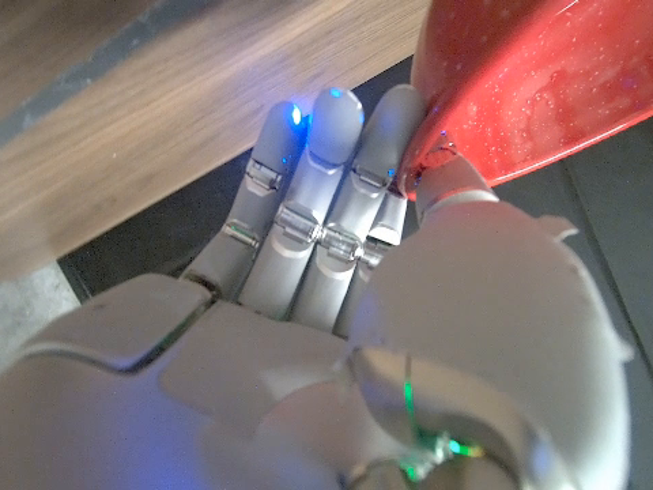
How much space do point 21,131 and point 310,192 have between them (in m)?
0.26

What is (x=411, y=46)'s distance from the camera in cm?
39.4

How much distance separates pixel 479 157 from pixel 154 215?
1.651 feet

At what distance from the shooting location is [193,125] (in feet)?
1.08

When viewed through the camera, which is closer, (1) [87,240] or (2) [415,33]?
(2) [415,33]

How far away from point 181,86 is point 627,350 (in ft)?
1.98

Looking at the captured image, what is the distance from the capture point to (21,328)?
1.613 ft

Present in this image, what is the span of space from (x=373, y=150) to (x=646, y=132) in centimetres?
48.2

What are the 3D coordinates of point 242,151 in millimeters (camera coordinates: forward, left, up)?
(456, 124, 128)

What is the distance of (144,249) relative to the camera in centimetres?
52.0

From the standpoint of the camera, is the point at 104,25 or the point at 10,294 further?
the point at 10,294

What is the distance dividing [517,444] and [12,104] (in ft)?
1.02

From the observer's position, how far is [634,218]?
0.38 metres

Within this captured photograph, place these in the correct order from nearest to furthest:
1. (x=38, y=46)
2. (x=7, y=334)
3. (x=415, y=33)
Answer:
(x=38, y=46) → (x=415, y=33) → (x=7, y=334)

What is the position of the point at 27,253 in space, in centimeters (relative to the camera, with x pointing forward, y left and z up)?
(43.9, 42.9, -1.2)

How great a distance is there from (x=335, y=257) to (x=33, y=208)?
15.71 inches

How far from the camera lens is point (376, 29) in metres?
0.32

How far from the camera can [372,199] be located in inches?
4.08

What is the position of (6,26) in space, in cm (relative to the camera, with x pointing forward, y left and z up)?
(16.3, 16.7, 10.5)

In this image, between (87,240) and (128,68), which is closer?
(128,68)

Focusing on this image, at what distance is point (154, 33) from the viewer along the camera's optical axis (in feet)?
0.68

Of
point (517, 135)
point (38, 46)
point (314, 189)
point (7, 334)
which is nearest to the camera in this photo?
point (314, 189)

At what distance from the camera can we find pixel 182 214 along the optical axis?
0.50 metres
